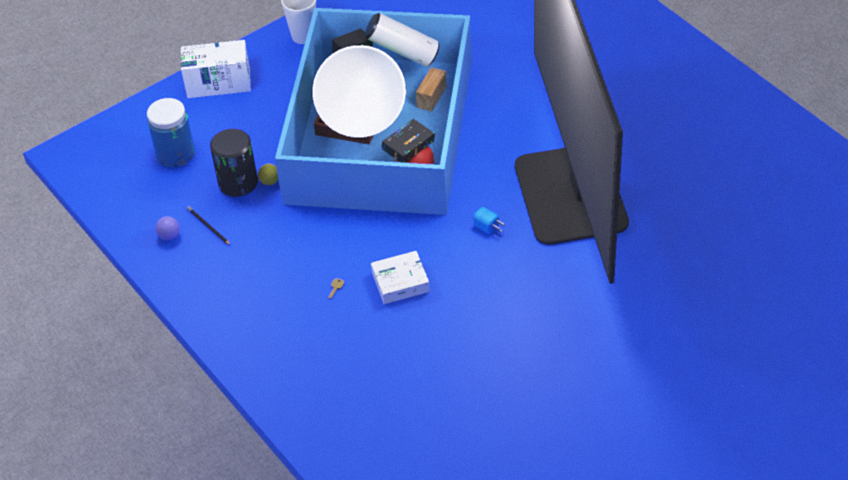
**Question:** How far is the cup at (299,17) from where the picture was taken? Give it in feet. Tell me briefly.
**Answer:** Roughly 10.5 ft.

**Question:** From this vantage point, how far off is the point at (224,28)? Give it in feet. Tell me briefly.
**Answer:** The depth is 15.4 ft.

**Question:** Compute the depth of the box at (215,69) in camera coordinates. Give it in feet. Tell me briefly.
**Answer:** I'd estimate 10.3 ft.

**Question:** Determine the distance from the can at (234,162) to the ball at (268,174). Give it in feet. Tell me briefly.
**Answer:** Approximately 0.3 ft.

